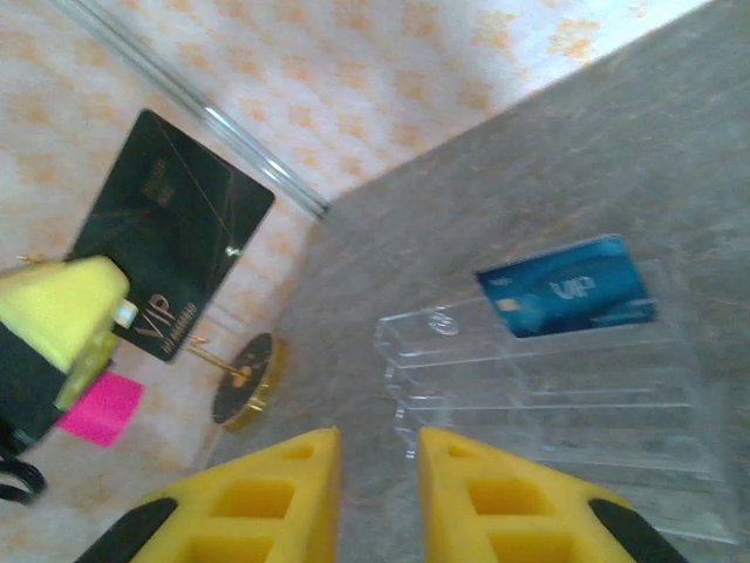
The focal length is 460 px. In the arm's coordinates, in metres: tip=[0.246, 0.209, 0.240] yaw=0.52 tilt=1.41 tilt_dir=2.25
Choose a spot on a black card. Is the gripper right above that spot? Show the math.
Black card: at (170, 241)
Spot straight below the gripper: below the image
Offset right in the image ≈ -0.063 m
Offset up in the image ≈ 0.088 m
Image right, in the arm's axes = (cos(yaw), sin(yaw)) = (cos(0.52), sin(0.52)) = (0.868, 0.497)
Image up, in the arm's axes = (-sin(yaw), cos(yaw)) = (-0.497, 0.868)
Move = offset right × image right + offset up × image up = -0.063 × (0.868, 0.497) + 0.088 × (-0.497, 0.868) = (-0.098, 0.045) m
Goal = tip + move = (0.246, 0.209) + (-0.098, 0.045) = (0.148, 0.254) m
Distance to move = √((-0.098)² + 0.045²) = 0.108 m
Lined up (within 0.02 m)? 0.108 ≥ 0.02, so no
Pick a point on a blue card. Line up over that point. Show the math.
Blue card: at (563, 300)
Spot straight below the gripper: below the image
Offset right in the image ≈ 0.014 m
Offset up in the image ≈ 0.142 m
Image right, in the arm's axes = (cos(yaw), sin(yaw)) = (cos(0.52), sin(0.52)) = (0.868, 0.497)
Image up, in the arm's axes = (-sin(yaw), cos(yaw)) = (-0.497, 0.868)
Move = offset right × image right + offset up × image up = 0.014 × (0.868, 0.497) + 0.142 × (-0.497, 0.868) = (-0.058, 0.130) m
Goal = tip + move = (0.246, 0.209) + (-0.058, 0.130) = (0.188, 0.339) m
Distance to move = √((-0.058)² + 0.130²) = 0.142 m
Lined up already (within 0.02 m)? 0.142 ≥ 0.02, so no
